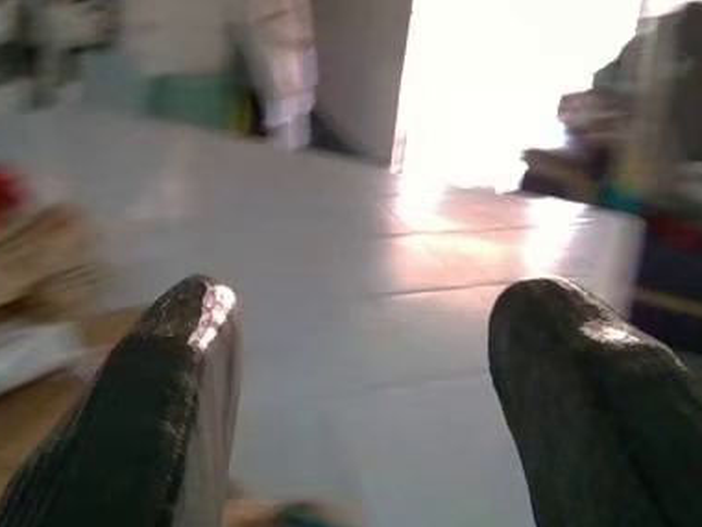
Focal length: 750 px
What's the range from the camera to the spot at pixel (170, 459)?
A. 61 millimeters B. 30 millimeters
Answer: A
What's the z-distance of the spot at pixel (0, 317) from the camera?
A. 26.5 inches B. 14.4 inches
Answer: B
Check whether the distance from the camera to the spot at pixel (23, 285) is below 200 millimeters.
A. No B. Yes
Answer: A
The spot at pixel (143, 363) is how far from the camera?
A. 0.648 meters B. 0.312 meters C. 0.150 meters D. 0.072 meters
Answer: D
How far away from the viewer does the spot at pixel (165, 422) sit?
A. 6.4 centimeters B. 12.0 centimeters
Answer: A
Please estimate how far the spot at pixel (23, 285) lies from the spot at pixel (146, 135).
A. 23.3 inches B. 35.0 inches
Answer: A
